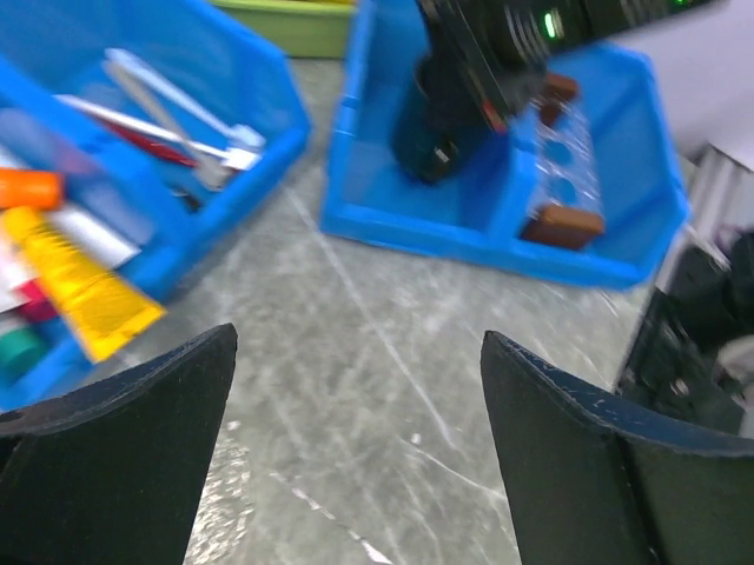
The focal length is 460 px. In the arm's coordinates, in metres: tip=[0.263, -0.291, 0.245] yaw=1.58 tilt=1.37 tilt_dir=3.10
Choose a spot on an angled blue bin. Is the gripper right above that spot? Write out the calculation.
Angled blue bin: pixel (469, 218)
Spot straight below the gripper: (302, 446)
Gap right in the image: about 0.139 m
Gap up in the image: about 0.210 m
Image right, in the arm's axes = (cos(yaw), sin(yaw)) = (cos(1.58), sin(1.58)) = (-0.009, 1.000)
Image up, in the arm's axes = (-sin(yaw), cos(yaw)) = (-1.000, -0.009)
Move = gap right * image right + gap up * image up = 0.139 * (-0.009, 1.000) + 0.210 * (-1.000, -0.009) = (-0.211, 0.137) m
Target = tip + move = (0.263, -0.291) + (-0.211, 0.137) = (0.052, -0.154) m
Length of the move = sqrt((-0.211)^2 + 0.137^2) = 0.252 m
Lined up (within 0.02 m)? 0.252 >= 0.02, so no
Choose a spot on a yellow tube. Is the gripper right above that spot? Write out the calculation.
Yellow tube: pixel (106, 312)
Spot straight below the gripper: (302, 446)
Gap right in the image: about -0.132 m
Gap up in the image: about 0.062 m
Image right, in the arm's axes = (cos(yaw), sin(yaw)) = (cos(1.58), sin(1.58)) = (-0.009, 1.000)
Image up, in the arm's axes = (-sin(yaw), cos(yaw)) = (-1.000, -0.009)
Move = gap right * image right + gap up * image up = -0.132 * (-0.009, 1.000) + 0.062 * (-1.000, -0.009) = (-0.061, -0.133) m
Target = tip + move = (0.263, -0.291) + (-0.061, -0.133) = (0.202, -0.424) m
Length of the move = sqrt((-0.061)^2 + (-0.133)^2) = 0.146 m
Lined up (within 0.02 m)? 0.146 >= 0.02, so no
